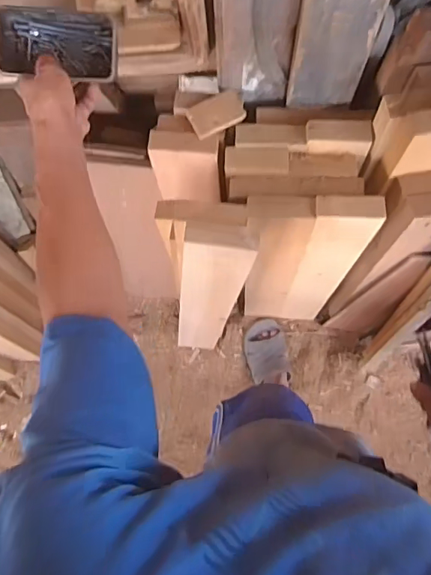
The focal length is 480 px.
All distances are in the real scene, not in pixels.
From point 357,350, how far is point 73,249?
107.8 cm

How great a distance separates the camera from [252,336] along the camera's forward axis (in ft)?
4.561

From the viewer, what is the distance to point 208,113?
0.710 m

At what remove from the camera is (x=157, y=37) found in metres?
0.662

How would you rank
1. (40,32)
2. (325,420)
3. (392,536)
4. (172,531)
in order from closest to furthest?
(172,531)
(392,536)
(40,32)
(325,420)

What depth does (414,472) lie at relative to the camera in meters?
1.417

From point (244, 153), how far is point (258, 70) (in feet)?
0.387

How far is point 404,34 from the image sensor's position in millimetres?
629

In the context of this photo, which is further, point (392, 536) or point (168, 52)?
point (168, 52)

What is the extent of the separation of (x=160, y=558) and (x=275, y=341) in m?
1.149

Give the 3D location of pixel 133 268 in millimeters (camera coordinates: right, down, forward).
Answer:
(-236, -57, 1400)

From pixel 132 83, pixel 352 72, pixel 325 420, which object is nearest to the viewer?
pixel 352 72

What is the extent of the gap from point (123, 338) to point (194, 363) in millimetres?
966

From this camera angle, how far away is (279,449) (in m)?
0.634

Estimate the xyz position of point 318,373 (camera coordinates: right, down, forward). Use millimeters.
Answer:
(297, 244, 1406)

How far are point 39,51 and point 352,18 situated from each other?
15.41 inches

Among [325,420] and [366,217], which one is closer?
[366,217]

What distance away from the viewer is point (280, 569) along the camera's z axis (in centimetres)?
28.6

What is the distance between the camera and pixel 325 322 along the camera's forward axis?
137.2 cm

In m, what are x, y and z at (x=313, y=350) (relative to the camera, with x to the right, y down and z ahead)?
(0.282, 0.178, 1.402)

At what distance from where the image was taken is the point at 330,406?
4.605 ft

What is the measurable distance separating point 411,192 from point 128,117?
631 millimetres

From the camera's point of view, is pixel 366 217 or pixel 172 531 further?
pixel 366 217
